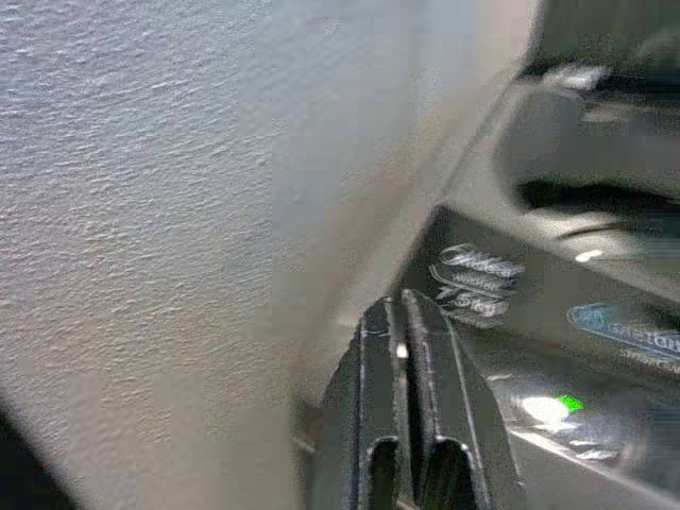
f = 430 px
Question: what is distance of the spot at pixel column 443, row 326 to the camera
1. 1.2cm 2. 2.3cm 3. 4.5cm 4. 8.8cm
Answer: 4

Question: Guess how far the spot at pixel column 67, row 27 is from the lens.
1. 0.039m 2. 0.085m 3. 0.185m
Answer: 3

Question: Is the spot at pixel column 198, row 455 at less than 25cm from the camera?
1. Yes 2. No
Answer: 2

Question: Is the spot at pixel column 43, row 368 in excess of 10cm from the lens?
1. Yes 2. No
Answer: 1

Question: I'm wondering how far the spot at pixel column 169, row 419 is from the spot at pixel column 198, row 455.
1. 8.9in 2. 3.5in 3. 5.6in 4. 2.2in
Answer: 4

